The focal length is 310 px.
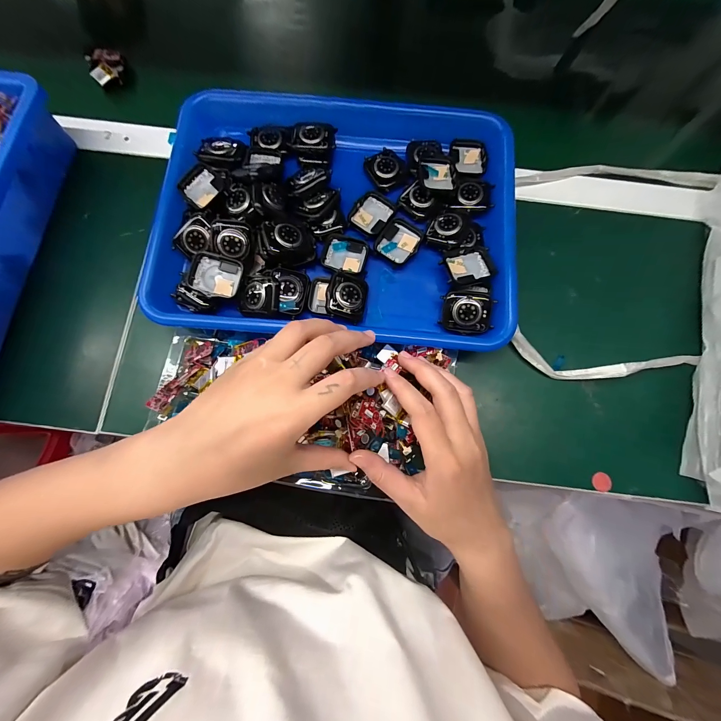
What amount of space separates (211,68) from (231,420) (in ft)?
5.956

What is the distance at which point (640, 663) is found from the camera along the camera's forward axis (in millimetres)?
504

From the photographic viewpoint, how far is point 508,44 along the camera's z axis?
26.03 inches

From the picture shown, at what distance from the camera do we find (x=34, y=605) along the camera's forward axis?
20.7 cm

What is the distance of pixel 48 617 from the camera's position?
210 millimetres

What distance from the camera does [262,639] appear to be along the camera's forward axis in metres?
0.199

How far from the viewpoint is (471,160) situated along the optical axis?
1.045 ft

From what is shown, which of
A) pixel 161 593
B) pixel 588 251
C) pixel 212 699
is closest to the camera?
pixel 212 699

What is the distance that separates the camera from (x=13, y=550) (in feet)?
0.618

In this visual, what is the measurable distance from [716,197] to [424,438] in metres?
0.413

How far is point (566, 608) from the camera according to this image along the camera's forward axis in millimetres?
545

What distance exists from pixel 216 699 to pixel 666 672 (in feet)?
2.352

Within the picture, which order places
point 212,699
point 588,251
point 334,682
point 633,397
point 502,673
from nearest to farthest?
point 212,699
point 334,682
point 502,673
point 633,397
point 588,251

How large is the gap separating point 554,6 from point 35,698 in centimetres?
113.8

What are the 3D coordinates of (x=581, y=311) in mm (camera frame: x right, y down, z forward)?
(289, -64, 399)

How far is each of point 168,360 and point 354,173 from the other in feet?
0.839

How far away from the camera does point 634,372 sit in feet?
0.919

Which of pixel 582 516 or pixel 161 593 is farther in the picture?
pixel 582 516

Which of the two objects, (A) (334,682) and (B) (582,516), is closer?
(A) (334,682)

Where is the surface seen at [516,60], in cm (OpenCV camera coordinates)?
(34.5, -66.3, 67.6)

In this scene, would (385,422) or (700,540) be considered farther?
(700,540)

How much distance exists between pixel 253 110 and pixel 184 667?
46.8 cm

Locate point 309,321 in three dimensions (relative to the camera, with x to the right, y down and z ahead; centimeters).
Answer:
(-3.4, -2.6, 20.6)
